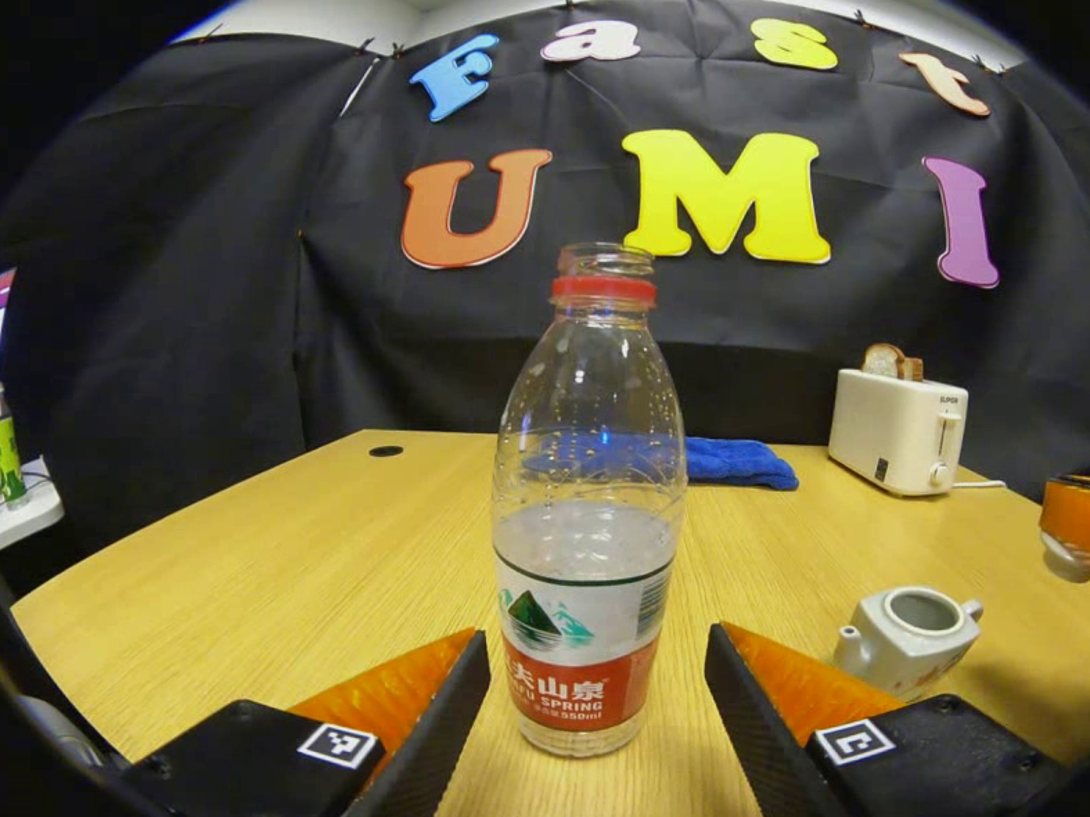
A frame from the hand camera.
[INFO] the bottle at (590, 439) width, estimated (cm): 5.3
[INFO] the white toaster at (899, 416)/the bottle at (590, 439) farther from lens: white toaster
